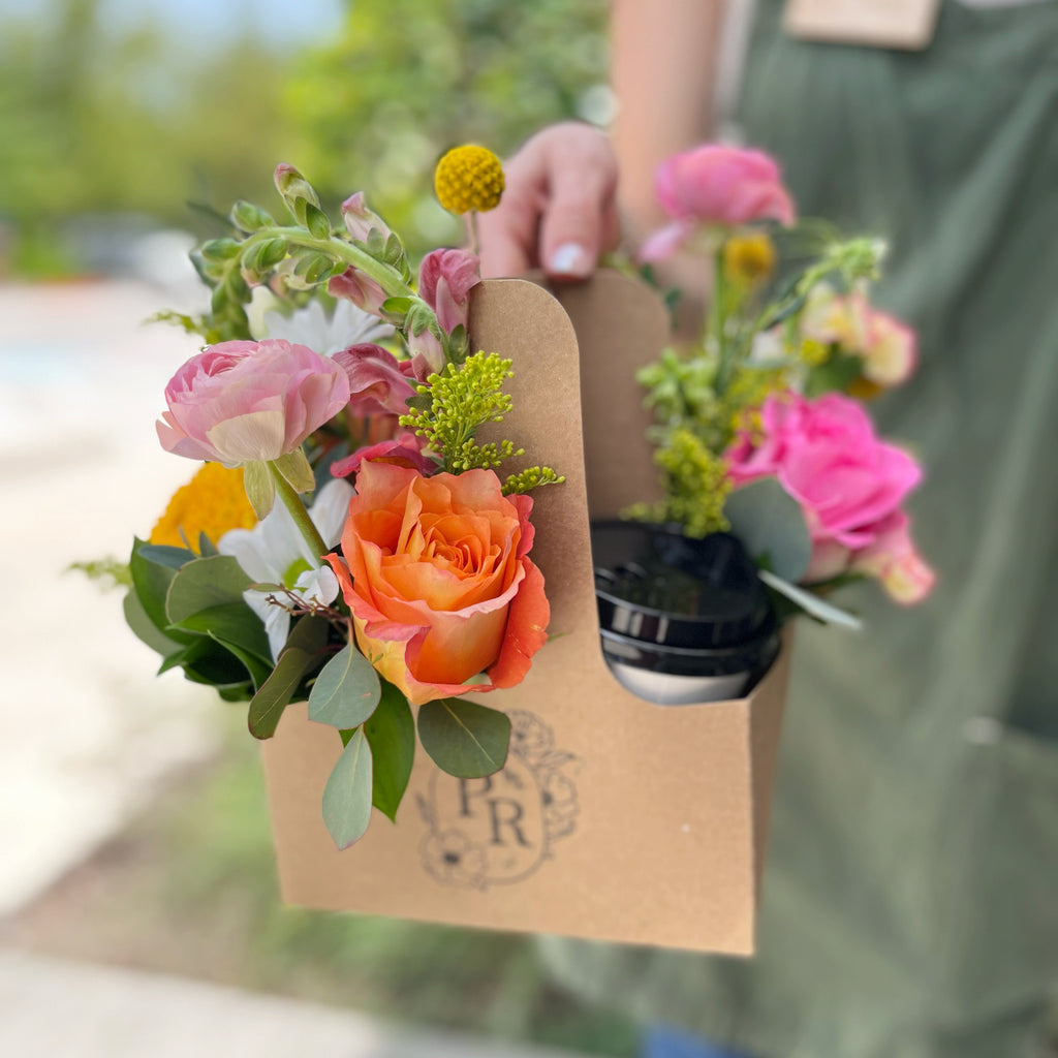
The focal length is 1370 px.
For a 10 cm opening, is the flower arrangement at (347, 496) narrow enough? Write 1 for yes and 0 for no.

0

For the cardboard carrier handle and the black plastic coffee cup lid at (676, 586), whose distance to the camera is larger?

The black plastic coffee cup lid sits farther back.

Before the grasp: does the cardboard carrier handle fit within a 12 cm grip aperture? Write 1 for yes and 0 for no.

1

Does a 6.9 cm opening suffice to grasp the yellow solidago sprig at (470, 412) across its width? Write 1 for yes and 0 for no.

1

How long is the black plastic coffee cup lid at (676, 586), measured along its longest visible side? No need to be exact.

It's 10 cm long.

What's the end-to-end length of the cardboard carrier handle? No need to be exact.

My estimate is 18 cm.

